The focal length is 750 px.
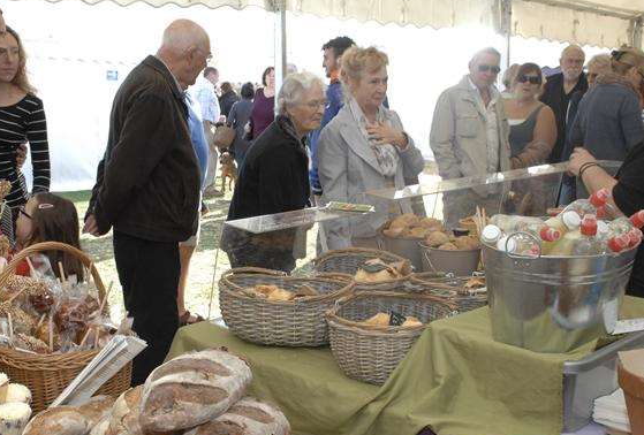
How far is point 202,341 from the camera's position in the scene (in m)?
2.61

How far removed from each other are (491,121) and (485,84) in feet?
0.93

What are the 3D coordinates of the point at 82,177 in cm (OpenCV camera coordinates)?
(-428, -71, 1308)

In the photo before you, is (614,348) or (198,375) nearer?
(198,375)

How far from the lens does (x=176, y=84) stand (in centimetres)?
353

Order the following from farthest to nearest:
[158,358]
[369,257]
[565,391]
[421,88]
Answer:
1. [421,88]
2. [158,358]
3. [369,257]
4. [565,391]

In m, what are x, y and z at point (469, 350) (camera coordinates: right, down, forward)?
(0.39, 0.36, 2.06)

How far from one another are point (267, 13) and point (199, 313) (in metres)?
3.31

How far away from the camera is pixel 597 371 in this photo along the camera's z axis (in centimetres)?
204

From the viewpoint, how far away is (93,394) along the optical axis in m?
1.86

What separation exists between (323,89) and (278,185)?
55 centimetres

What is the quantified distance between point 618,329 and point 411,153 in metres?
2.39

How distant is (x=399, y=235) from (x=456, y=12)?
6937 mm

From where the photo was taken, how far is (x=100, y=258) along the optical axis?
25.4 ft

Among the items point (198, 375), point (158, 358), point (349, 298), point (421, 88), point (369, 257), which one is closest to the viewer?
point (198, 375)

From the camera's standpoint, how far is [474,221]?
10.9 ft

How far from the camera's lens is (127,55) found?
13.2m

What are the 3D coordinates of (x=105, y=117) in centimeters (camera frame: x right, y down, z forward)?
(-392, -181, 1332)

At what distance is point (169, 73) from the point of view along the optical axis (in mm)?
3505

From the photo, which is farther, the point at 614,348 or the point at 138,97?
the point at 138,97

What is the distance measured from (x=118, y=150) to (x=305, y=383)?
161cm

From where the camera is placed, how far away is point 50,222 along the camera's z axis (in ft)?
10.5

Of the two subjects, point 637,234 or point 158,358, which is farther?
point 158,358
